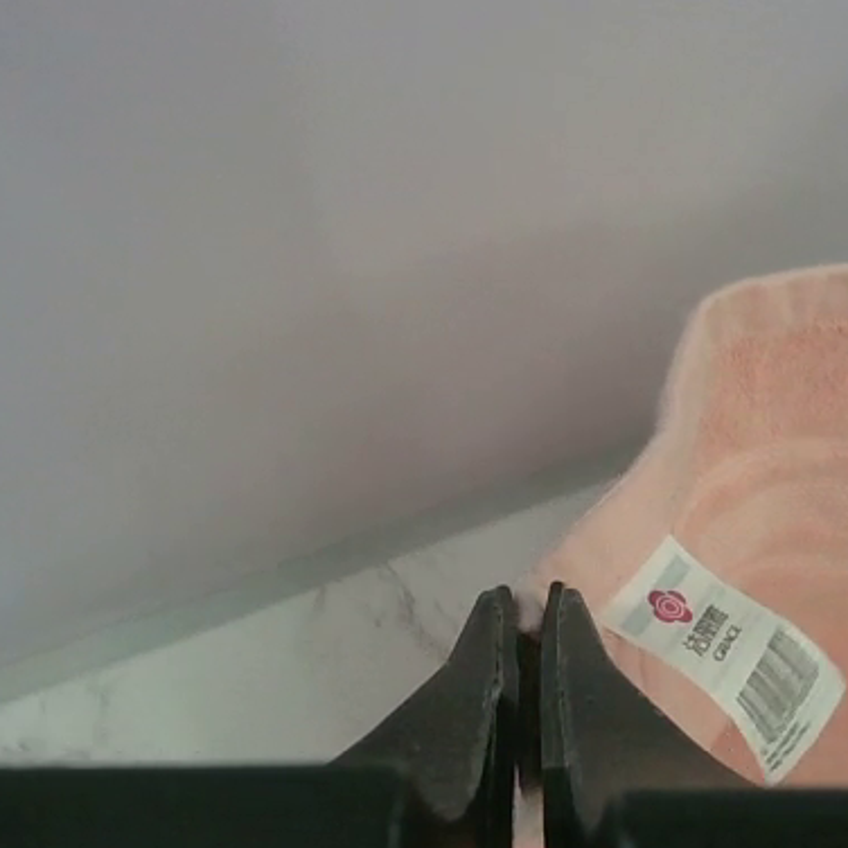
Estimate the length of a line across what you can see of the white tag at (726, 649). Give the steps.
True size ≈ 4.6 cm
Endpoints: (642, 568), (815, 736)
Size in pixels = sqrt((815 - 642)^2 + (736 - 568)^2) = 241 px
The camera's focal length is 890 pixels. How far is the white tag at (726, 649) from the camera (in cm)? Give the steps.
Depth = focal length * true size / size in pixels = 890 * 4.6 / 241 = 17.0 cm
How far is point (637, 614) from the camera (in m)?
0.174
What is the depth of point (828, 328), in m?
0.245
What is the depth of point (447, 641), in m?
0.398
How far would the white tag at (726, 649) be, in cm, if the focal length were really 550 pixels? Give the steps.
Depth = focal length * true size / size in pixels = 550 * 4.6 / 241 = 10.5 cm
